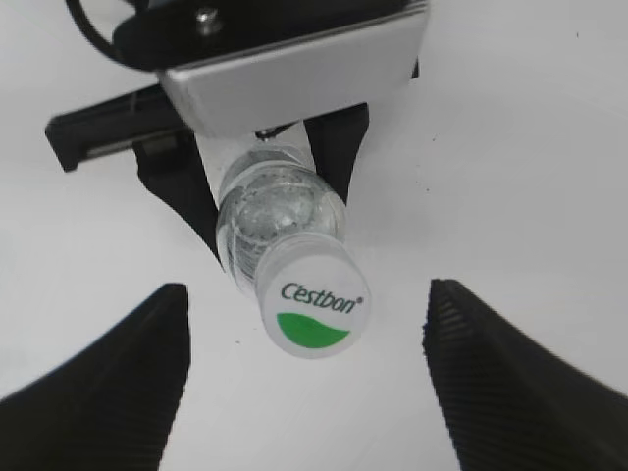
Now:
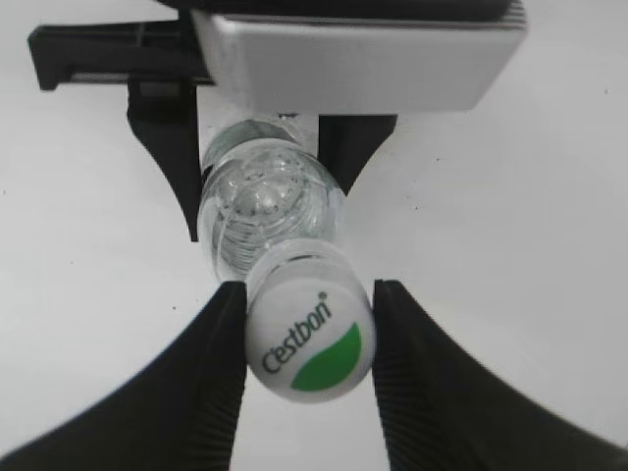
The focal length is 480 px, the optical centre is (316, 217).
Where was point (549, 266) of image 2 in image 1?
[577, 211]
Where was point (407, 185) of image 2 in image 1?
[413, 172]
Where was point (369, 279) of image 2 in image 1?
[403, 268]
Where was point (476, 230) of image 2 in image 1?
[492, 196]
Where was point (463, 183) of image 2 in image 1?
[466, 156]
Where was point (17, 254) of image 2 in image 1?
[84, 326]
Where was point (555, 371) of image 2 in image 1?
[618, 314]
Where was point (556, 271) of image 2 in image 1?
[585, 214]
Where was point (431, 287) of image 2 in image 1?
[465, 261]
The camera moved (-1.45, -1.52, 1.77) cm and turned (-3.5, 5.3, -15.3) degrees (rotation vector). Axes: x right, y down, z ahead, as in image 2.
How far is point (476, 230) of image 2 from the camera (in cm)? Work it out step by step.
Match in image 1: (492, 196)
Lens distortion: small
Without the rotation = (492, 196) rotated by (3.5, -5.3, 15.3) degrees = (447, 208)
Shift in x = 447 − 476 = -29 px
Pixels from centre = 447 − 316 = 131 px
Depth = (focal length × move right − pixels from centre × move ahead) / shift = (480 × (-1.45) − 131 × 1.77) / (-29) = (-696 − 231.87) / (-29) = -927.87 / (-29) = 32.0 cm
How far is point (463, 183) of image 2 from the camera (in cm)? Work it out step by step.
Match in image 1: (466, 156)
Lens distortion: small
Without the rotation = (466, 156) rotated by (3.5, -5.3, 15.3) degrees = (434, 164)
Shift in x = 434 − 463 = -29 px
Pixels from centre = 434 − 316 = 118 px
Depth = (focal length × move right − pixels from centre × move ahead) / shift = (480 × (-1.45) − 118 × 1.77) / (-29) = (-696 − 208.86) / (-29) = -904.86 / (-29) = 31.2 cm
